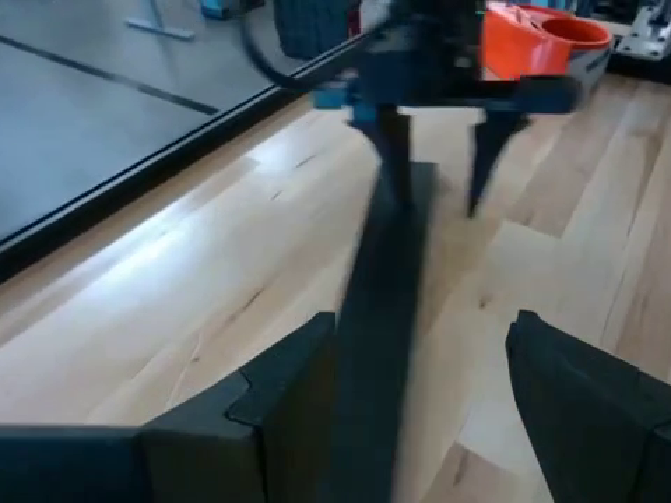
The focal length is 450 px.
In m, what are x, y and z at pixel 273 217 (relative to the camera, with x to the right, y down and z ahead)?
(-0.049, -0.027, 0.372)

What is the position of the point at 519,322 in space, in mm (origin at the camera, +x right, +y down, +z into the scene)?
(41, 16, 96)

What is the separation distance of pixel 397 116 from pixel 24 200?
2.312 meters

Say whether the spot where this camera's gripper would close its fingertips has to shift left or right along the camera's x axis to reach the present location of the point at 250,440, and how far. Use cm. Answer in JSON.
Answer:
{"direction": "left", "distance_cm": 3.1}

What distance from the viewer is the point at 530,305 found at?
285 millimetres

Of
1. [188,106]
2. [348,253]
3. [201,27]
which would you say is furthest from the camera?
[201,27]

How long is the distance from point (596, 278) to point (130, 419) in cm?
30.2

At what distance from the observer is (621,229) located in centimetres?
32.7

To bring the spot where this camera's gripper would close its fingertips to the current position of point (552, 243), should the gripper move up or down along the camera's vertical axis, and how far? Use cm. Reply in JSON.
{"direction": "up", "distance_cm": 2.6}

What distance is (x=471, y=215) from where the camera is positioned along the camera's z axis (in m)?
0.337

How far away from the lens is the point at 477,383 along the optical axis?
0.820 ft

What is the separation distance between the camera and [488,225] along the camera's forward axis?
0.344 meters

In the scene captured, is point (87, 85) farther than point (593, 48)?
Yes

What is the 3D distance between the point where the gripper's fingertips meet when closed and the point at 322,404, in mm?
32

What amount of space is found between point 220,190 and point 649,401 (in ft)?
1.248

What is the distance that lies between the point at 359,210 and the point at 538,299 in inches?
6.09

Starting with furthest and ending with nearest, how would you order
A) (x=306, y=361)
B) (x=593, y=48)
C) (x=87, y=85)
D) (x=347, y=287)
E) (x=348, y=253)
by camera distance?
(x=87, y=85) → (x=593, y=48) → (x=348, y=253) → (x=347, y=287) → (x=306, y=361)

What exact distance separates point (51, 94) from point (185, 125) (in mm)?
1051

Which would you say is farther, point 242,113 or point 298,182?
point 242,113

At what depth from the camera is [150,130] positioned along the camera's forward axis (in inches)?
99.89

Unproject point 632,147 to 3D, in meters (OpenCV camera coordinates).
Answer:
(0.283, -0.100, 0.405)

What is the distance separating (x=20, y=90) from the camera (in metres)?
3.019

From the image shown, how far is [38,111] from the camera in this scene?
2.779m

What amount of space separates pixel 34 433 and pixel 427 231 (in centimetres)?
32.0

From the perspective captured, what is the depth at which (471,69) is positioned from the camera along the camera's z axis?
0.959ft

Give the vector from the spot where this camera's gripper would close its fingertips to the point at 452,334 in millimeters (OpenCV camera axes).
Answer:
(52, 32, 167)
